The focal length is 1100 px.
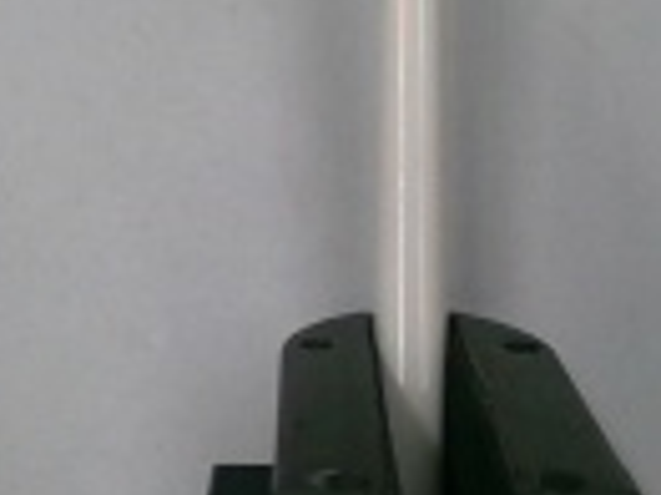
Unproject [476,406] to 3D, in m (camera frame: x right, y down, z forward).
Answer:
(0.011, 0.012, 0.085)

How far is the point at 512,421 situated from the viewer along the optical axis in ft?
0.26

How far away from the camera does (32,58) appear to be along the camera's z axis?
12.7cm

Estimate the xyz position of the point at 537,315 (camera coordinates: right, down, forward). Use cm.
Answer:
(2.2, 0.7, 11.7)

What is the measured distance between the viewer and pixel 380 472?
2.92 inches

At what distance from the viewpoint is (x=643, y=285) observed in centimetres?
11.9

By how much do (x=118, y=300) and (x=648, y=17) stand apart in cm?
6.9

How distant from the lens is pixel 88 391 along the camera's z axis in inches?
4.45

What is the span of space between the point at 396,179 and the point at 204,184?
0.02 metres

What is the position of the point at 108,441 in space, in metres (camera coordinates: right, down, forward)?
(-0.023, 0.020, 0.111)

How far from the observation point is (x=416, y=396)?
0.10 m

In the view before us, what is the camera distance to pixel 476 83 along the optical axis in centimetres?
12.7

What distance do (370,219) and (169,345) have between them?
0.03m

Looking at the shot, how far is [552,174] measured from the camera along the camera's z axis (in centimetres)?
12.3

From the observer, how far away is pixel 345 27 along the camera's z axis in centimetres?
12.9
